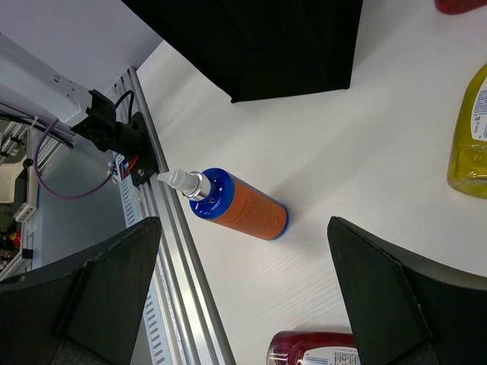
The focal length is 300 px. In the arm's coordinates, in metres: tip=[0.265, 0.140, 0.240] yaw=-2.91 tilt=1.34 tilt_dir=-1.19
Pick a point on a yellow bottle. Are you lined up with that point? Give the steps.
Yellow bottle: pixel (472, 137)
Where the gripper would land if lowered straight down: (358, 275)
Gap right in the picture ≈ 0.131 m
Gap up in the picture ≈ 0.106 m
Picture right, in the arm's axes = (cos(yaw), sin(yaw)) = (cos(-2.91), sin(-2.91)) = (-0.973, -0.230)
Picture up, in the arm's axes = (-sin(yaw), cos(yaw)) = (0.230, -0.973)
Move = gap right × picture right + gap up × picture up = 0.131 × (-0.973, -0.230) + 0.106 × (0.230, -0.973) = (-0.103, -0.133) m
Goal = tip + move = (0.265, 0.140) + (-0.103, -0.133) = (0.162, 0.007) m
Distance to move = √((-0.103)² + (-0.133)²) = 0.168 m
Lined up (within 0.02 m)? 0.168 ≥ 0.02, so no
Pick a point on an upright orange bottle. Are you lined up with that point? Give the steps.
Upright orange bottle: pixel (240, 207)
Where the gripper would land if lowered straight down: (358, 275)
Gap right in the picture ≈ -0.084 m
Gap up in the picture ≈ 0.064 m
Picture right, in the arm's axes = (cos(yaw), sin(yaw)) = (cos(-2.91), sin(-2.91)) = (-0.973, -0.230)
Picture up, in the arm's axes = (-sin(yaw), cos(yaw)) = (0.230, -0.973)
Move = gap right × picture right + gap up × picture up = -0.084 × (-0.973, -0.230) + 0.064 × (0.230, -0.973) = (0.096, -0.043) m
Goal = tip + move = (0.265, 0.140) + (0.096, -0.043) = (0.361, 0.097) m
Distance to move = √(0.096² + (-0.043)²) = 0.105 m
Lined up (within 0.02 m)? 0.105 ≥ 0.02, so no
